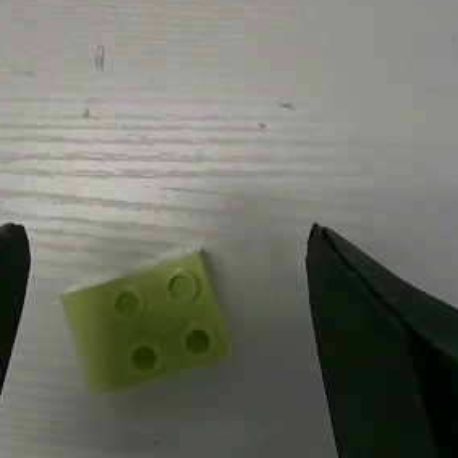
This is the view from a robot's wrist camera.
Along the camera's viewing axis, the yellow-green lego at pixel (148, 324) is 186 mm out.
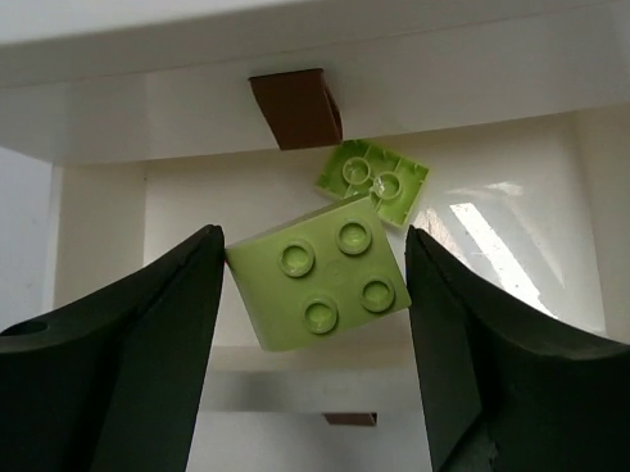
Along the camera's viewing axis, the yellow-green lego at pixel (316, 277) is 132 mm out.
